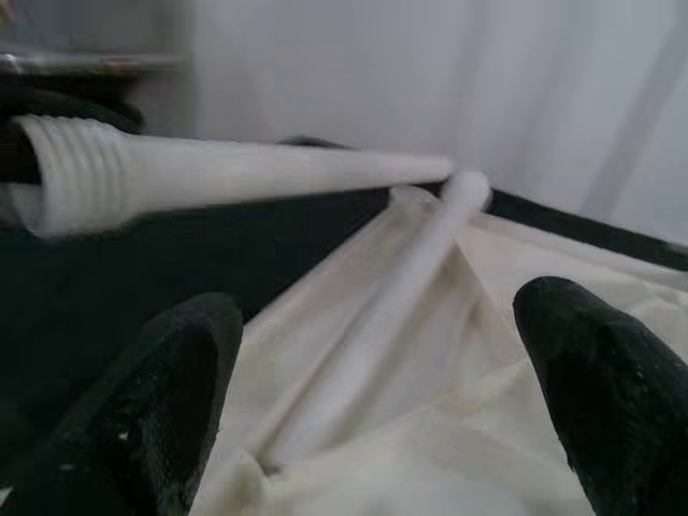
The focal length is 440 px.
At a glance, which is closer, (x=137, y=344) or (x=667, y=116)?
(x=137, y=344)

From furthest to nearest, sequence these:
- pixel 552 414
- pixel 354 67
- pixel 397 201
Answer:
pixel 354 67 → pixel 397 201 → pixel 552 414

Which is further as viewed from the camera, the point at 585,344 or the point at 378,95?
the point at 378,95

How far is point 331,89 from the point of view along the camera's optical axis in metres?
0.83

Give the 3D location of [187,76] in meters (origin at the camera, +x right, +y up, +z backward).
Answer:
(-0.340, 0.385, -0.949)

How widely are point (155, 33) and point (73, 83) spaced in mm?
177

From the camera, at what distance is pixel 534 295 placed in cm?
9.5

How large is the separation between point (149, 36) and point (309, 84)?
31.7 centimetres

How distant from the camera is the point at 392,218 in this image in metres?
0.45

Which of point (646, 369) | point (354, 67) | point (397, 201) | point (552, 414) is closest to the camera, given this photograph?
point (646, 369)

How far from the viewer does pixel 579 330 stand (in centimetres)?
7.5

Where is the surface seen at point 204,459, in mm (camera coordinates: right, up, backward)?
(-27, -41, -86)

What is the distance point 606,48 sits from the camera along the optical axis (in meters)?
0.60

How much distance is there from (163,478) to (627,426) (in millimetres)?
70

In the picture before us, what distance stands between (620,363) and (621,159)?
0.70 m

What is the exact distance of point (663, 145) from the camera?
24.19 inches

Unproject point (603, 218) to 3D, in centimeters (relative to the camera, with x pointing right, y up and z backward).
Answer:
(40.8, 5.5, -68.5)

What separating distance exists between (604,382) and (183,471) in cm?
7.0

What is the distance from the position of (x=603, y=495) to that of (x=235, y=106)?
0.96m

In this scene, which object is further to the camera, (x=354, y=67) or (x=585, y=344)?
(x=354, y=67)

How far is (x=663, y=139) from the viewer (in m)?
0.61

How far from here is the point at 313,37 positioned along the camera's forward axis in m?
0.81

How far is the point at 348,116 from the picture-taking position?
83.8cm
